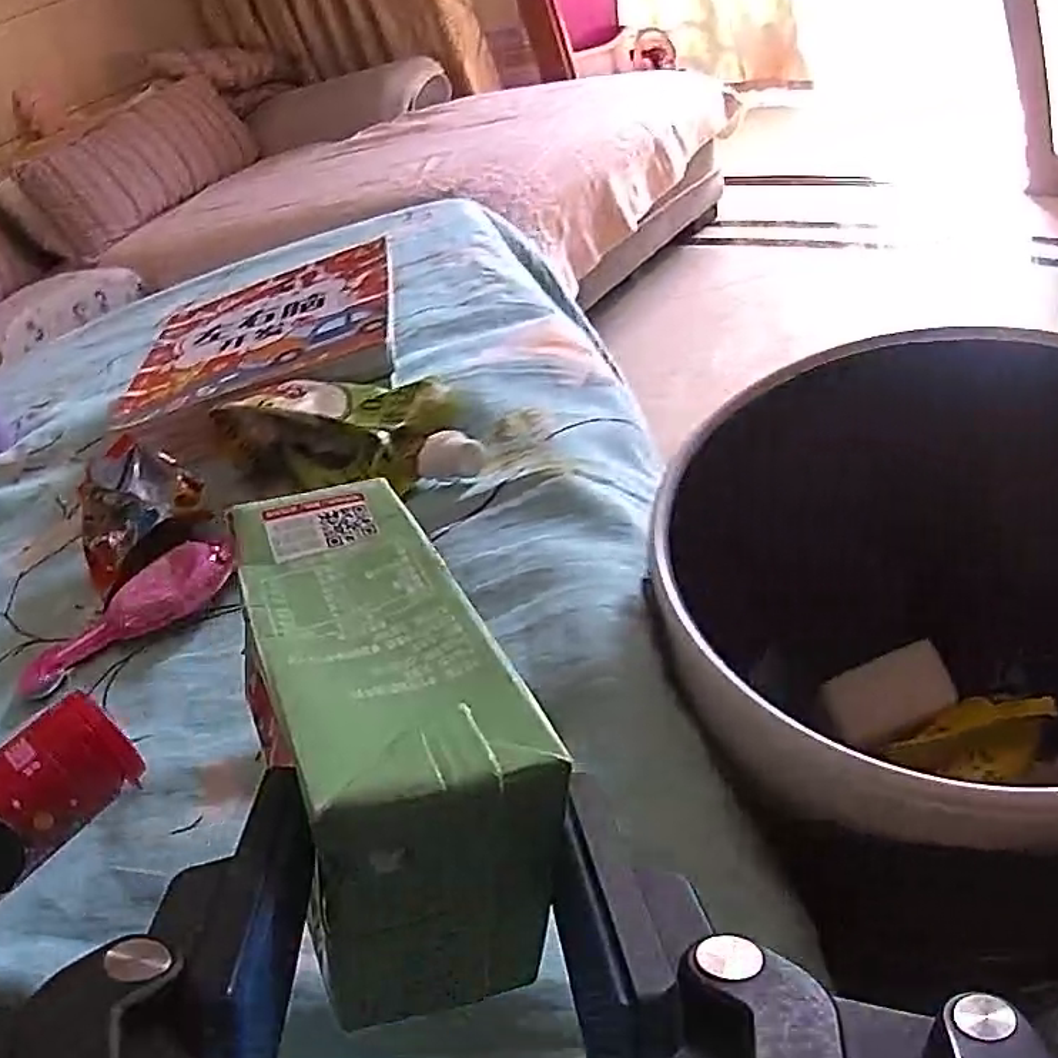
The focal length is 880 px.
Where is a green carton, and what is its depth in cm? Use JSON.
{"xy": [422, 749], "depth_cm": 10.3}
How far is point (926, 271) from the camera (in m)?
1.44
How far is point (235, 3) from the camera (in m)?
2.48
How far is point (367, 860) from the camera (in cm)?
10.1
